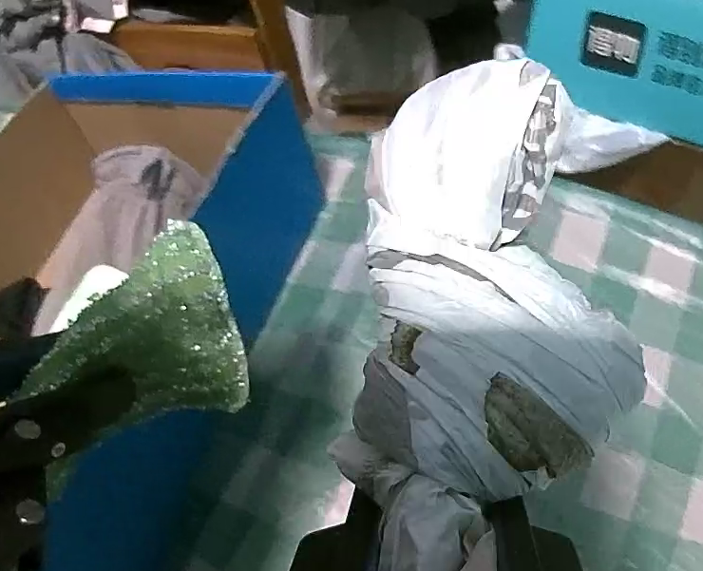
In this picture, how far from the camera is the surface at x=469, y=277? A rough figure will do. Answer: Looks like 0.11 m.
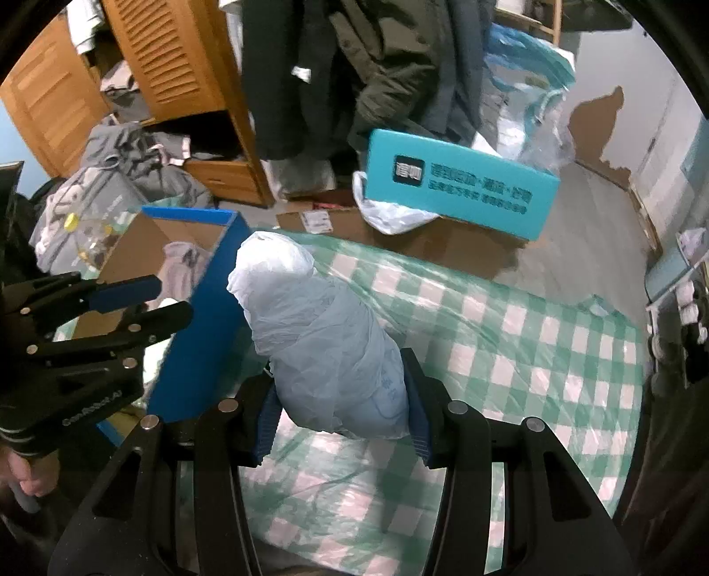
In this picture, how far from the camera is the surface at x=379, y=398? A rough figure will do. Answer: Looks like 0.09 m.
